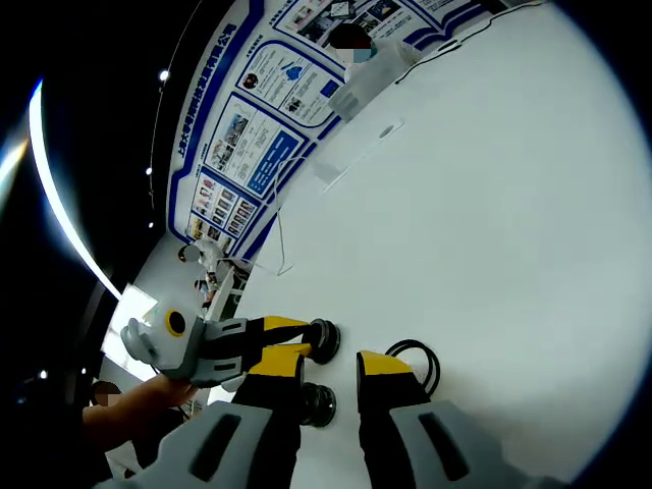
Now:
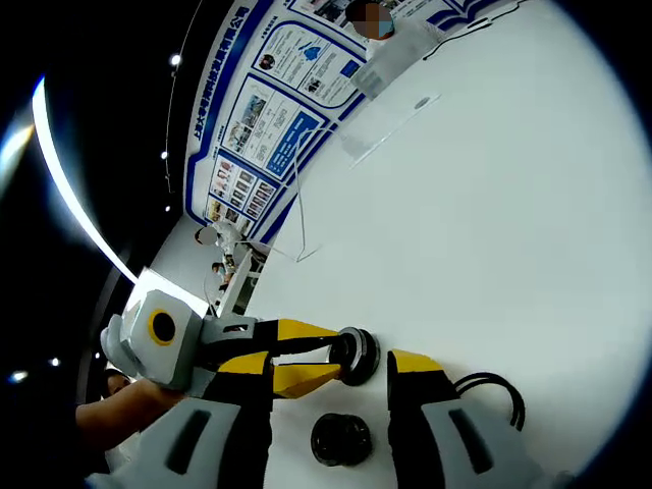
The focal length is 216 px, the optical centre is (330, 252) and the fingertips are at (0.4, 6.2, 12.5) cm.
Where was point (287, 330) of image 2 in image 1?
[271, 323]
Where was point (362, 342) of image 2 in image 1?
[325, 328]
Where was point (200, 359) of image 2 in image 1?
[203, 352]
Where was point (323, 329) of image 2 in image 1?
[299, 321]
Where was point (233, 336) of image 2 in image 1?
[230, 332]
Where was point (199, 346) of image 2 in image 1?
[202, 342]
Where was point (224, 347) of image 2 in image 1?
[224, 342]
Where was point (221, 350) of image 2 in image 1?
[221, 345]
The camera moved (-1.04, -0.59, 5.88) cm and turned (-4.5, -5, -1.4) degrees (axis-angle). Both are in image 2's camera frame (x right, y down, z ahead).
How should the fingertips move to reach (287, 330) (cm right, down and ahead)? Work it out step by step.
Same point in image 1: (271, 323)
Lens distortion: small
Corrected for the turn = (271, 323) rotated by (4.5, 5, 1.4) degrees = (290, 302)
Disparity in y = 302 − 330 = -28 px
Pixels from centre = 302 − 252 = 50 px
Depth = (focal length × move down − pixels from centre × move ahead) ÷ disparity = (216 × (-0.59) − 50 × 5.88) ÷ (-28) = (-127.44 − 294) ÷ (-28) = -421.44 ÷ (-28) = 15.1 cm
Right of the camera ≈ -3.1 cm
Down from the camera ≈ 5.8 cm
From the fingertips = (right, down, depth) − fingertips = (-3.1, 5.8, 15.1) − (0.4, 6.2, 12.5) = (-3.5, -0.4, 2.6) cm
If I closed now, would that point be between the fingertips? no
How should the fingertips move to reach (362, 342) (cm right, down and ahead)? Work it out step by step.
Same point in image 1: (325, 328)
Lens distortion: too large to triangulate
Estimated depth ≈ 13.5 cm
Right of the camera ≈ 2.2 cm
Down from the camera ≈ 6.0 cm
From the fingertips = (right, down, depth) − fingertips = (2.2, 6.0, 13.5) − (0.4, 6.2, 12.5) = (1.8, -0.2, 1.0) cm
If I closed now, would that point be between the fingertips? maybe
